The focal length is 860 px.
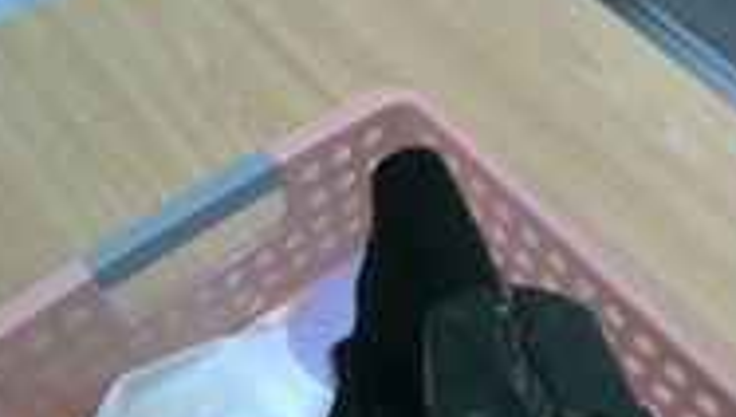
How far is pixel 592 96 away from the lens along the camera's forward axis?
1.506 ft

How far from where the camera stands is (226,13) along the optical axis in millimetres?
509

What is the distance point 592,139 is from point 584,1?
0.102 m

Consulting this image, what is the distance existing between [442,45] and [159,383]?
243 millimetres

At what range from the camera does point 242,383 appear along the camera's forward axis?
36.4 centimetres

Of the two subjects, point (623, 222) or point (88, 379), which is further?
point (623, 222)

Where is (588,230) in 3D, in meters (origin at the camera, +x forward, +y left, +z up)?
(0.409, -0.107, -0.011)

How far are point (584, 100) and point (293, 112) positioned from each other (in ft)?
0.505

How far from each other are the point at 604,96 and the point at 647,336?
0.199 meters

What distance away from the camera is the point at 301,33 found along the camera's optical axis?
0.497 m

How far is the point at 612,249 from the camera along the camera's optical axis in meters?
0.402

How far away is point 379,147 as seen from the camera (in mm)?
366

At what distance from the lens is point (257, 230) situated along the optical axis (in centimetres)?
42.1

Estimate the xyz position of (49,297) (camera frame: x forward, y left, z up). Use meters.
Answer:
(0.306, 0.111, -0.032)

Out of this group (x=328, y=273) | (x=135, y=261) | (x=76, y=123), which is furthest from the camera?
(x=76, y=123)

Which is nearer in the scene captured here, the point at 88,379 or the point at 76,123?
the point at 88,379

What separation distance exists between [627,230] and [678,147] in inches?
2.40

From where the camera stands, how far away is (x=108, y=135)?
1.508 feet

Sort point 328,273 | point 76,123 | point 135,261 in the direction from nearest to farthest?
point 135,261
point 328,273
point 76,123

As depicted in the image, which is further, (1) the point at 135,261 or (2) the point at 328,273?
(2) the point at 328,273

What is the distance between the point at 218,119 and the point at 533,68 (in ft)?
0.560

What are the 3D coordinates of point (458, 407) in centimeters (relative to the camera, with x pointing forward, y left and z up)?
(8.0, -0.9, -1.9)

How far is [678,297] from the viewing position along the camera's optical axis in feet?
1.261
